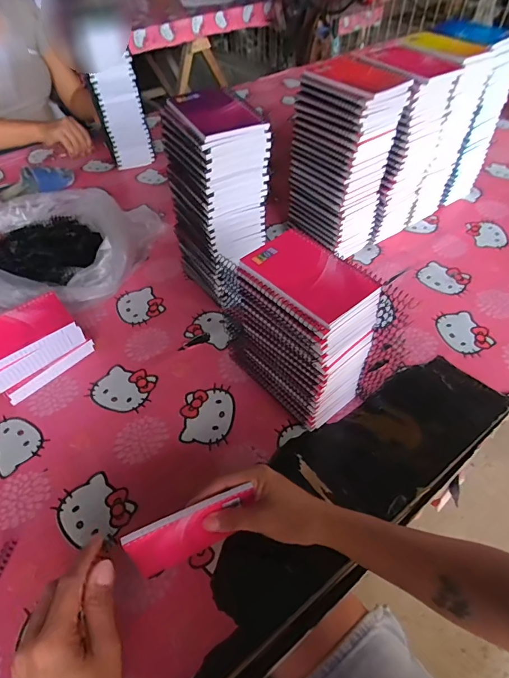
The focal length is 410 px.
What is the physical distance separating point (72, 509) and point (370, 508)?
343 mm

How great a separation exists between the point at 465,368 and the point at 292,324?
32.5 cm

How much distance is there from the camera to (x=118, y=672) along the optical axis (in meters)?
0.303

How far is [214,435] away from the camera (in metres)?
0.528

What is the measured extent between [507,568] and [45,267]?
2.422ft

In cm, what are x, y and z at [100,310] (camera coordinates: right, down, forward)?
(-25.7, -4.7, 68.1)

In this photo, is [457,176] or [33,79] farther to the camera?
[33,79]

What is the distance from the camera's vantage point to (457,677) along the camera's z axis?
1.088 meters

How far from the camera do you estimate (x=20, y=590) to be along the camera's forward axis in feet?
1.361

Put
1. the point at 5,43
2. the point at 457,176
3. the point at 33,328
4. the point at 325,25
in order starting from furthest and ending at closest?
the point at 325,25
the point at 5,43
the point at 457,176
the point at 33,328

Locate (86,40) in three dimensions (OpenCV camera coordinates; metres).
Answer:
(-0.348, -0.616, 0.843)

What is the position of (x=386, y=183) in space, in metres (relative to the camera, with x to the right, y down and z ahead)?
(0.219, -0.259, 0.679)

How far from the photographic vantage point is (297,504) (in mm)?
401

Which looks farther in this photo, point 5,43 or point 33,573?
point 5,43

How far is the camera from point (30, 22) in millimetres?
1104

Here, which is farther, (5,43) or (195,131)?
(5,43)

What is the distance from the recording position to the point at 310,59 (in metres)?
2.169

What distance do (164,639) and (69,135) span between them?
1.043 metres

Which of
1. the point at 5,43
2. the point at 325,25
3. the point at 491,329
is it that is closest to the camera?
the point at 491,329

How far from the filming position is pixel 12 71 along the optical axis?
1.125 metres

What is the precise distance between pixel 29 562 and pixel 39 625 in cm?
15.8

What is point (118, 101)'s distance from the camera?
0.910 metres

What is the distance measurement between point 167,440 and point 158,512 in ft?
0.300
